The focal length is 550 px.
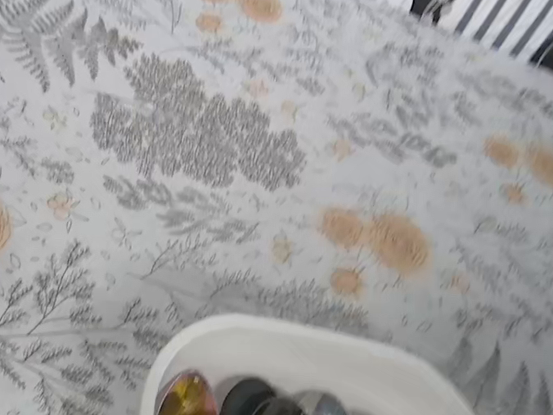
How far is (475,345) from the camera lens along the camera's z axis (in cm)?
39.9

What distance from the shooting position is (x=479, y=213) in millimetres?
464

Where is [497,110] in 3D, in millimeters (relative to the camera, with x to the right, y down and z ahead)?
(169, -71, 535)

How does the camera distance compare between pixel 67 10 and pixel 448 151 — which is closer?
pixel 67 10

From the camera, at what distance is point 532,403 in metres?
0.40

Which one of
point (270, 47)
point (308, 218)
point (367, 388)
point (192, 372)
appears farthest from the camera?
point (270, 47)

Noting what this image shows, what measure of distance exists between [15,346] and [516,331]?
1.064ft

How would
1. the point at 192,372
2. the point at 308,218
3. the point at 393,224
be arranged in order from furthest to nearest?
the point at 393,224 → the point at 308,218 → the point at 192,372

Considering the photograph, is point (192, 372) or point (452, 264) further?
point (452, 264)

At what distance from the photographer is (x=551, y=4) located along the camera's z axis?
0.56 m

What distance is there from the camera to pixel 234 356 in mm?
289

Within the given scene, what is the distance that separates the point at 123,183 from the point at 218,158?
0.07 metres

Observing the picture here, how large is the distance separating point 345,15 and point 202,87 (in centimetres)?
16.7

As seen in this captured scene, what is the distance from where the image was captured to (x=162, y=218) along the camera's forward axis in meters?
0.35

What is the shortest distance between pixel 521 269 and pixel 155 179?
10.42 inches

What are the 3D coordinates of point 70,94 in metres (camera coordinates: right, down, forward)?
(-0.141, -0.074, 0.367)

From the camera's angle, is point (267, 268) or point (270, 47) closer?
point (267, 268)

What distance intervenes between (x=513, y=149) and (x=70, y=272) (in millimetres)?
371

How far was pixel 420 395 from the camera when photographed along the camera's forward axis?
0.30 m

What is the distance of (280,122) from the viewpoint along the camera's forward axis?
43.2 centimetres

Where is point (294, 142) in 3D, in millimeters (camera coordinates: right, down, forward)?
(8, -43, 427)

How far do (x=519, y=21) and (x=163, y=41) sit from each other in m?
0.32

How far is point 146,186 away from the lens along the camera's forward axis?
1.167 feet
